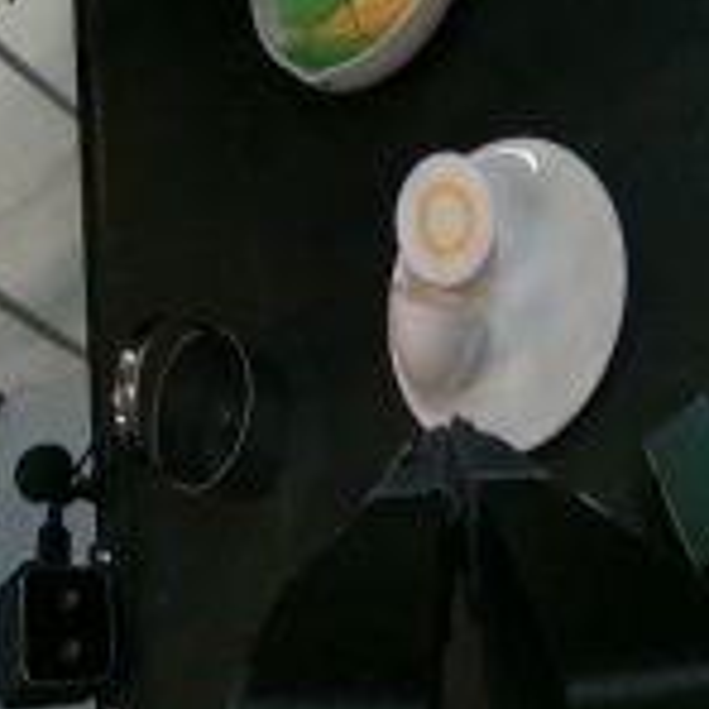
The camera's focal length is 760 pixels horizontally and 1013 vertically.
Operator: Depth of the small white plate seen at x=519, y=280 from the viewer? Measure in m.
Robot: Looks like 0.303 meters.
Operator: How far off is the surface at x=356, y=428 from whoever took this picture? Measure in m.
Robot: 0.333 meters, roughly.
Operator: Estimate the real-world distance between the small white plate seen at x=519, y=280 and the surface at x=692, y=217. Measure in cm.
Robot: Estimated: 6.8 centimeters.
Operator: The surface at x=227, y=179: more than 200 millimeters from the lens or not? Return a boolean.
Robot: true
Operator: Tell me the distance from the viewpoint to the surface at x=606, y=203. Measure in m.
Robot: It's about 0.292 meters away.
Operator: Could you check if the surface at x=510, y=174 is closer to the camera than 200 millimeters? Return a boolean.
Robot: false
